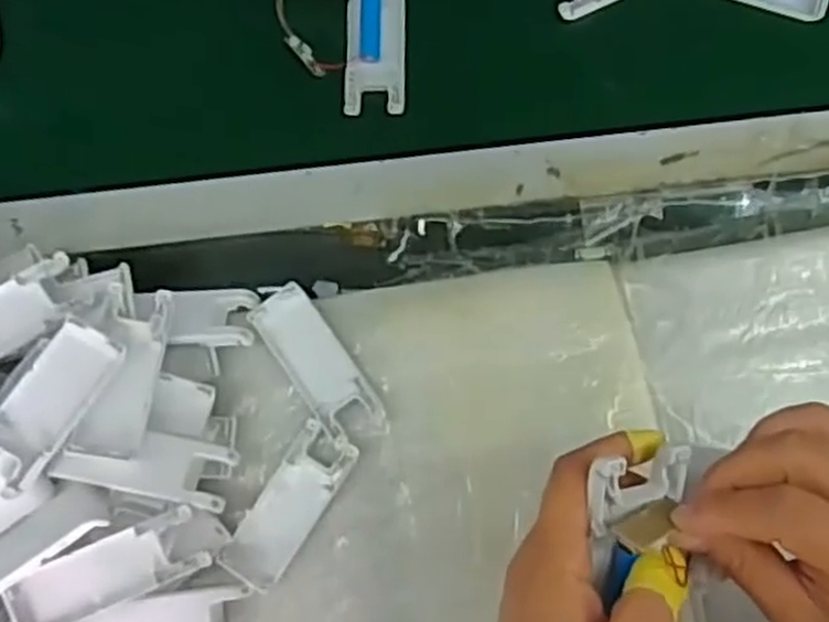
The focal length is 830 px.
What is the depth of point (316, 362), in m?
0.53
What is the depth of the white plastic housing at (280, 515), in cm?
51.8
